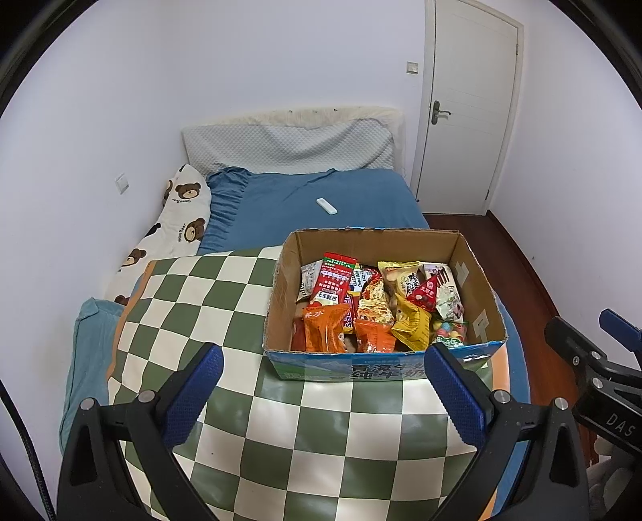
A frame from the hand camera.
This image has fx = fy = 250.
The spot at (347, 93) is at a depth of 1.30 metres.
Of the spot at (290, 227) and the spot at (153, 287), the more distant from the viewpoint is the spot at (290, 227).
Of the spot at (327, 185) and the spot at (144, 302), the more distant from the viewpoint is the spot at (327, 185).
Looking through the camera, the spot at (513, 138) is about 1.38 metres away.
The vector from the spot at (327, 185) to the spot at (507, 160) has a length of 1.66 metres.
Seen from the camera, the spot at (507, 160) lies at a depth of 1.55 metres.
